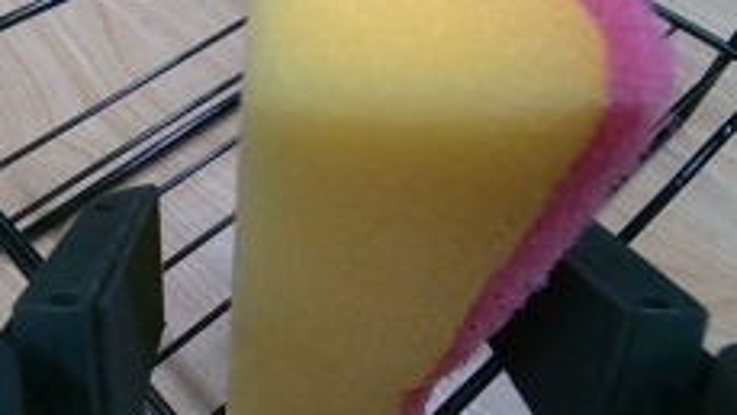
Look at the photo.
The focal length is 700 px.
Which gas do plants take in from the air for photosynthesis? Carbon dioxide
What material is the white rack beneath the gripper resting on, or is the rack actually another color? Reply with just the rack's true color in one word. Black
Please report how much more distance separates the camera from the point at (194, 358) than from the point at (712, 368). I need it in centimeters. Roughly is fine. 11 centimetres
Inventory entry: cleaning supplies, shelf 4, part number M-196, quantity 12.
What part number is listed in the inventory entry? M-196
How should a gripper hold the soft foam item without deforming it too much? Close the jaws gently on its opposite sides and stop once it is held securely.
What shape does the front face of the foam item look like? A tapering wedge
